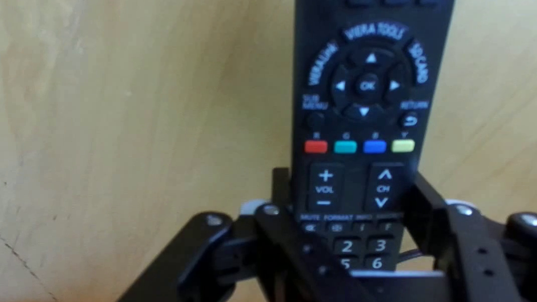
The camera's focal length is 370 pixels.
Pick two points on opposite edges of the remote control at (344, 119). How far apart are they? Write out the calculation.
True size ≈ 4.8 cm
Endpoints: (293, 118), (426, 122)
Size in pixels = √((426 − 293)² + (122 − 118)²) = 133 px
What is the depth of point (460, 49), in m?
0.18
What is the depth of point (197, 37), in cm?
16.9
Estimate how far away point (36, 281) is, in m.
0.22
